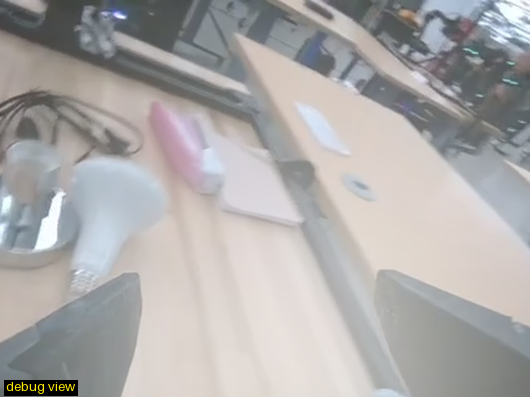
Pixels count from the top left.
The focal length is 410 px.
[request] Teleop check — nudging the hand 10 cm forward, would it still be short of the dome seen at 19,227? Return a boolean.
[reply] true
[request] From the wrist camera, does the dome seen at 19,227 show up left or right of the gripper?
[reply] left
